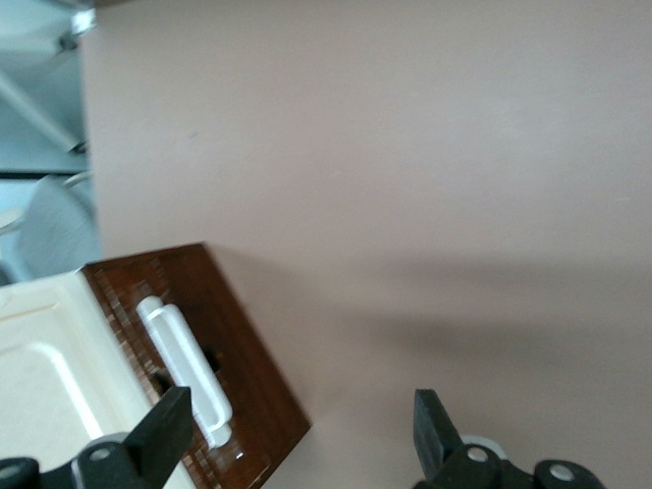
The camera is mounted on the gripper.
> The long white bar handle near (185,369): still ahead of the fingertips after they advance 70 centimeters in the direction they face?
No.
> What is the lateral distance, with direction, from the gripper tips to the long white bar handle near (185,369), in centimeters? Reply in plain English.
Centering the tool tip on the long white bar handle near (185,369) calls for a sideways translation of 16 centimeters to the left.
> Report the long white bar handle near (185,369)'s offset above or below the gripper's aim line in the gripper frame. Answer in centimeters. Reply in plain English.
The TCP, moving up or down in gripper coordinates to center on the long white bar handle near (185,369), needs to go 15 centimeters down.
